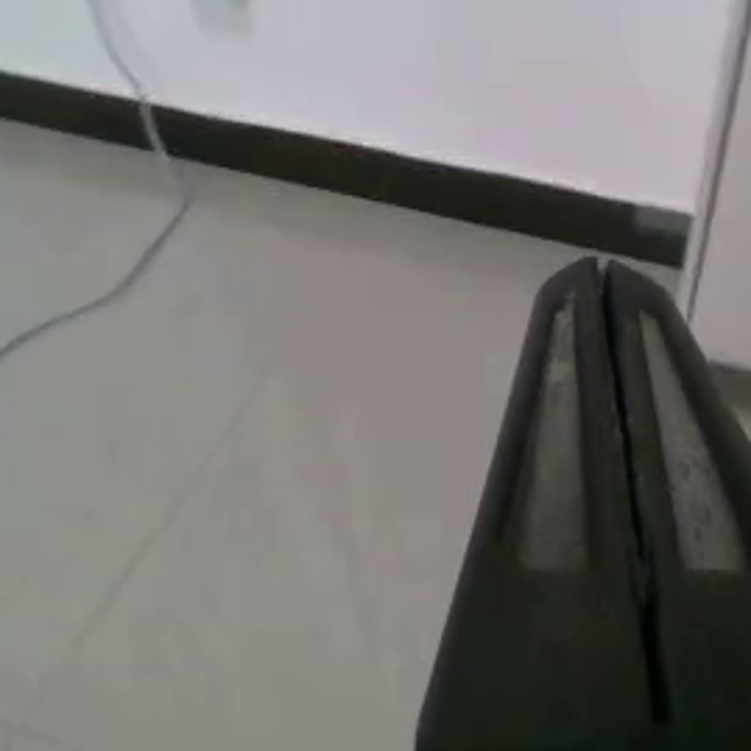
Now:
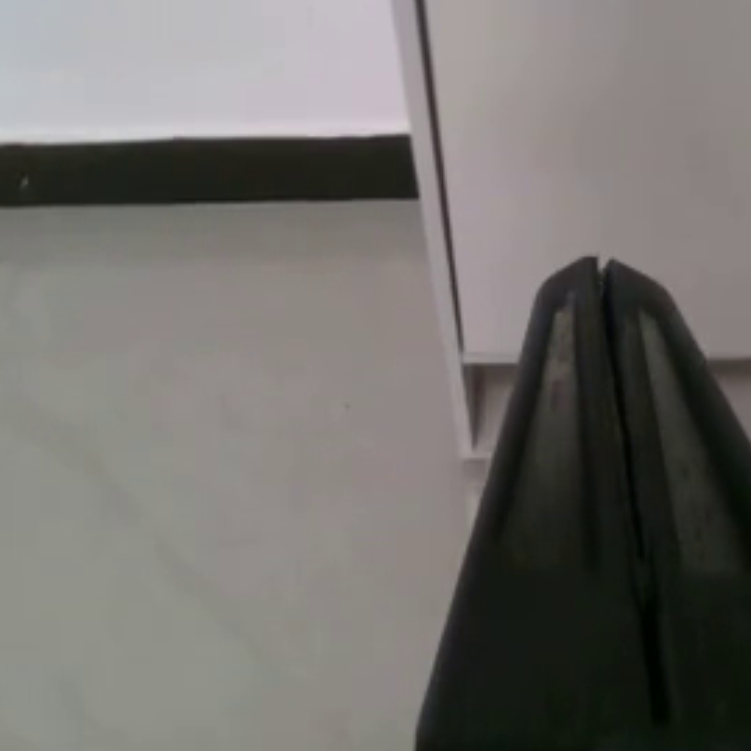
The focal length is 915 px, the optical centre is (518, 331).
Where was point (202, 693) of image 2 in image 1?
[436, 552]
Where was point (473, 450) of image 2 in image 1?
hidden
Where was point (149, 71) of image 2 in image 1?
[504, 120]
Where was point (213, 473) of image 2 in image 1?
[475, 409]
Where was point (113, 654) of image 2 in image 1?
[381, 508]
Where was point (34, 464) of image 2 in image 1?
[354, 371]
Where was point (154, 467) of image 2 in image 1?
[435, 395]
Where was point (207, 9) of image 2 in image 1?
[560, 86]
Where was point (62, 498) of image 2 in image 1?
[368, 398]
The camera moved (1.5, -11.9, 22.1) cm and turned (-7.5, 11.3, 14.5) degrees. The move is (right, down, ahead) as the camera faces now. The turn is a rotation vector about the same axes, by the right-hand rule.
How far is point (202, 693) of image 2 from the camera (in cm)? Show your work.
Same point in image 1: (436, 552)
Lens distortion: small
Corrected for the turn = (436, 552) rotated by (7.5, -11.3, -14.5) degrees = (299, 471)
Parallax in y = 471 - 693 = -222 px
Pixels from centre = 471 - 331 = 140 px
Depth = (focal length * move down - pixels from centre * move ahead) / parallax = (915 * (-11.9) - 140 * 22.1) / (-222) = (-10888.5 - 3094) / (-222) = -13982.5 / (-222) = 63.0 cm
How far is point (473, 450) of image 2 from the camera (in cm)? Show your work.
Same point in image 1: hidden, so can't triangulate
Depth by eye: about 68.8 cm
